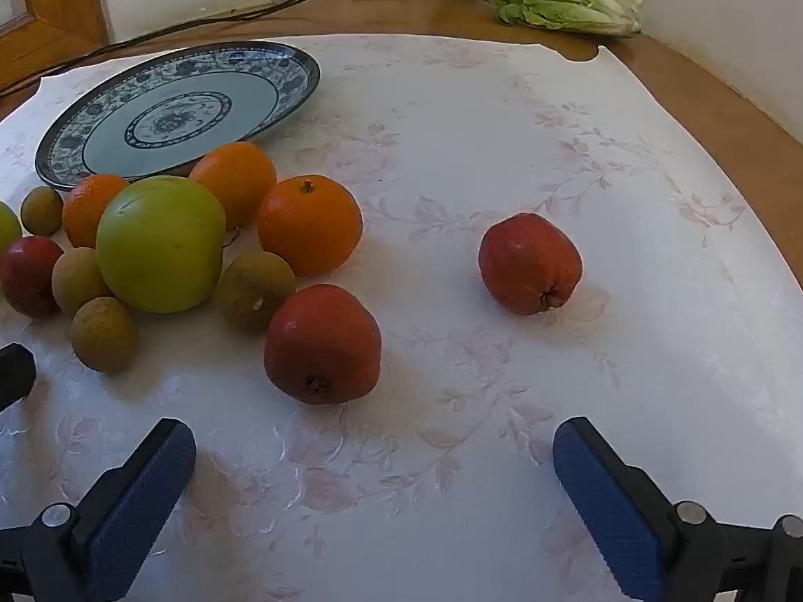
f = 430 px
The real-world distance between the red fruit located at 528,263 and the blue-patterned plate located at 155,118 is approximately 230 mm.
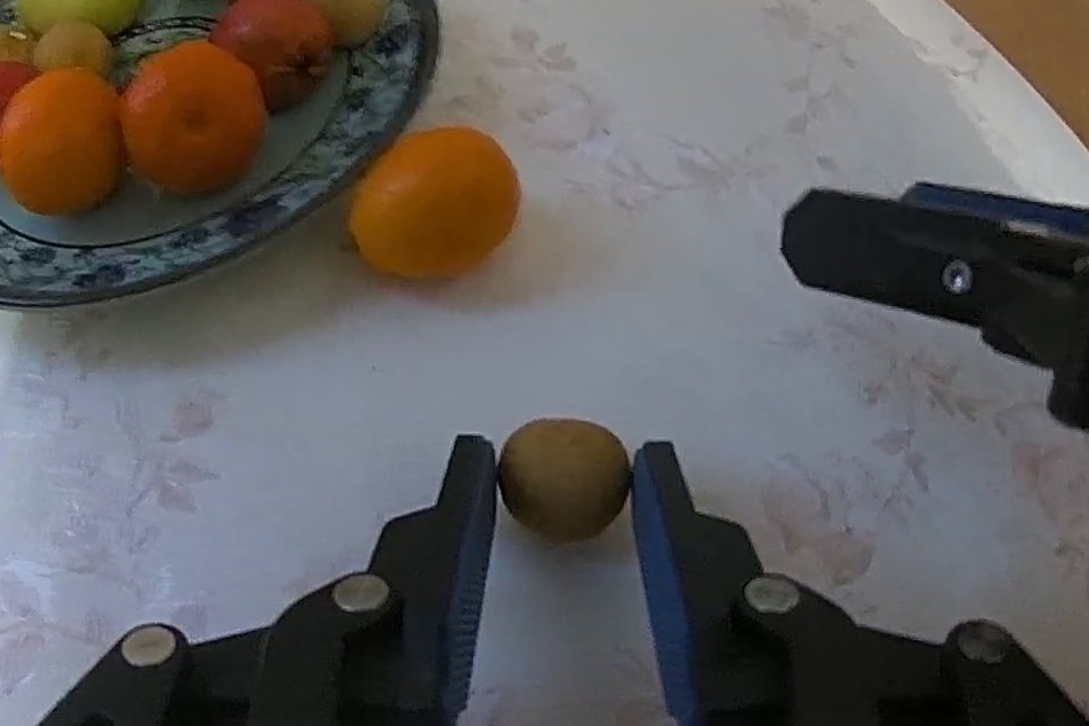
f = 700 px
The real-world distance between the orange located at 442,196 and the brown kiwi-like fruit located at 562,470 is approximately 62 mm.
